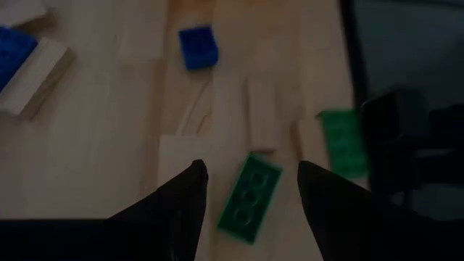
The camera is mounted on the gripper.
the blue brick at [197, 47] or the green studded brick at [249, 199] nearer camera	the green studded brick
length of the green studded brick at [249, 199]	6.3 cm
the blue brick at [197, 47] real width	3.2 cm
